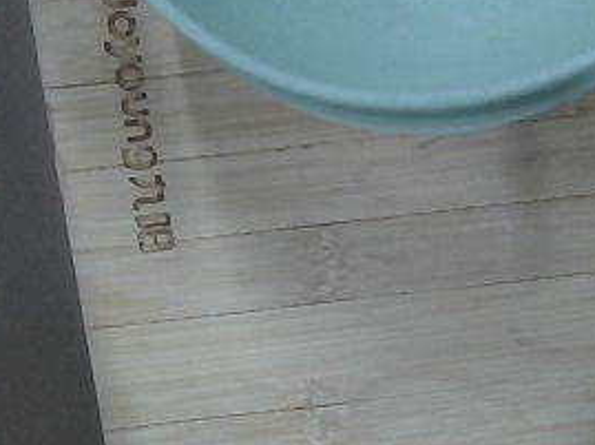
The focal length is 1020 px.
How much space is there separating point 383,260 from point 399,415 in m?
0.047

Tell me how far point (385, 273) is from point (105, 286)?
0.080 meters

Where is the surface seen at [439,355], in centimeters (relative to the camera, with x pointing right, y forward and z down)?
(4.1, 29.5, 3.9)

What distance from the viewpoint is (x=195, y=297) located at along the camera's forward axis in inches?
11.62

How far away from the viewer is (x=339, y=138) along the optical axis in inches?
11.39

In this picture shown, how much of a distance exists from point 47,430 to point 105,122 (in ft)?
0.317

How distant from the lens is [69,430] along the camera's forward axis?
314 millimetres

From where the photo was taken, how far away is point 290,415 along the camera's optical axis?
0.298 m

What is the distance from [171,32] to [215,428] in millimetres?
113

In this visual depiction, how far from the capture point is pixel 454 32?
21.6 centimetres

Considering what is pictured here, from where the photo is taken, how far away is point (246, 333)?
0.296 meters

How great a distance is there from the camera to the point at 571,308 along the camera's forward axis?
29.3cm

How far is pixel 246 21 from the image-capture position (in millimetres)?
199

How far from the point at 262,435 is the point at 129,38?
118 millimetres

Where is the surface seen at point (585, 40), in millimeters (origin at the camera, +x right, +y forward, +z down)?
(51, 182, -32)

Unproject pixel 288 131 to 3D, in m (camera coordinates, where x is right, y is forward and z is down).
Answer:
(-0.002, 0.289, -0.025)

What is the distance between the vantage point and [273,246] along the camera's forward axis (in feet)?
0.961

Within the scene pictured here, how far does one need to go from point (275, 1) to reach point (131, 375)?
131mm
